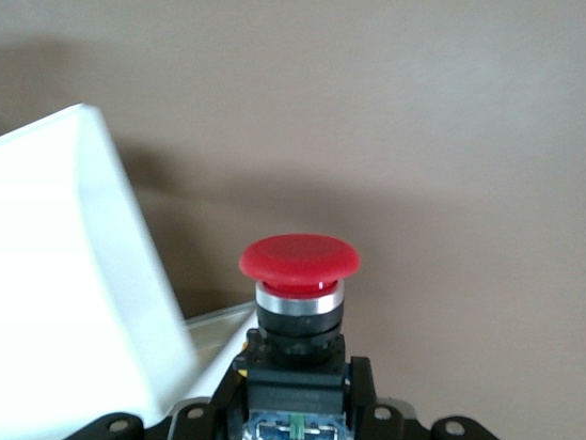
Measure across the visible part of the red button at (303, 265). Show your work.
Physical size ~ 3.9 cm
Edge pixels: (239, 265), (358, 265)
Size in the image = 358 - 239 = 119 px
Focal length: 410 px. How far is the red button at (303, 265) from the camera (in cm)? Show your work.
Depth = focal length * physical size / size in the image = 410 * 3.9 / 119 = 13.4 cm
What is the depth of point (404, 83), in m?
0.371
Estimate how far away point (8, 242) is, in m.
0.270
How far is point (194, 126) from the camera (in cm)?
40.8
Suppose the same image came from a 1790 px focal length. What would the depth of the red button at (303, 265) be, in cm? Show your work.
Depth = focal length * physical size / size in the image = 1790 * 3.9 / 119 = 58.7 cm
